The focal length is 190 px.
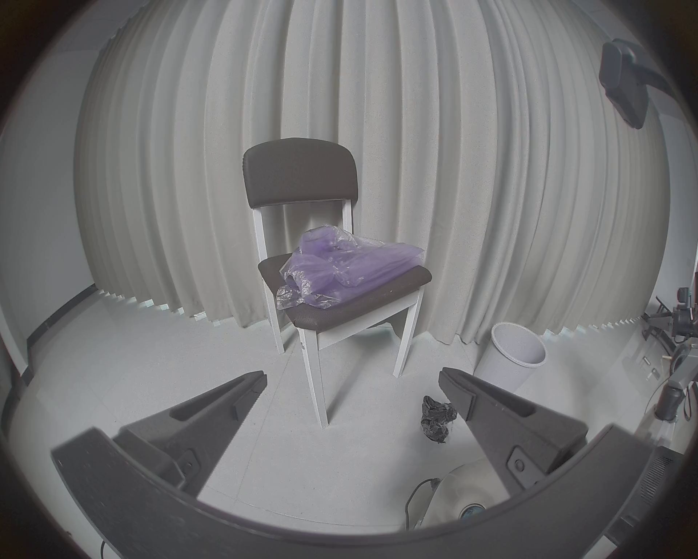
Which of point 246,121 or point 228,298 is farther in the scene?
point 228,298

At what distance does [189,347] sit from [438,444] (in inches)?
44.39

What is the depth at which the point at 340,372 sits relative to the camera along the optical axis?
711mm

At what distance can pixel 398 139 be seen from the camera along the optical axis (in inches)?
21.62

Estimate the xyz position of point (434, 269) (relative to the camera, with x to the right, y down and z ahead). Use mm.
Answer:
(373, -48, 772)

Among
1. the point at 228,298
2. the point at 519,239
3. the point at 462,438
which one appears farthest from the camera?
the point at 228,298

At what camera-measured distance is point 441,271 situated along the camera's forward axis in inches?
29.67

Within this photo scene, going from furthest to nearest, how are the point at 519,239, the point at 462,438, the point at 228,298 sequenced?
1. the point at 228,298
2. the point at 519,239
3. the point at 462,438

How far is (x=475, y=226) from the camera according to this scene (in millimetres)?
587

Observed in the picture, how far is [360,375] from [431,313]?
1.436ft

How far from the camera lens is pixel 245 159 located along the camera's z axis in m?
0.429

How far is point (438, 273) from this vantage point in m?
0.767

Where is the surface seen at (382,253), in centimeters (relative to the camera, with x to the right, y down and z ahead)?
(8.7, -6.8, 47.2)

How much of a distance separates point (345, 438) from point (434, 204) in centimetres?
78.7

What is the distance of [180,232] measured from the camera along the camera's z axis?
0.733 meters

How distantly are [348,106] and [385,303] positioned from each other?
0.688m

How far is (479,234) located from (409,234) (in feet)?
0.853

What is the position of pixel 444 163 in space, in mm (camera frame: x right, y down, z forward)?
(328, -400, 538)

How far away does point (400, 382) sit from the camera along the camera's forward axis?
666 millimetres

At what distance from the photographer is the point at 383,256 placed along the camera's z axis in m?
0.461

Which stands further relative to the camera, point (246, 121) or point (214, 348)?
point (214, 348)

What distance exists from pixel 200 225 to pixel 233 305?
0.413 meters

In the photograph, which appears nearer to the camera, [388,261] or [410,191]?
[388,261]
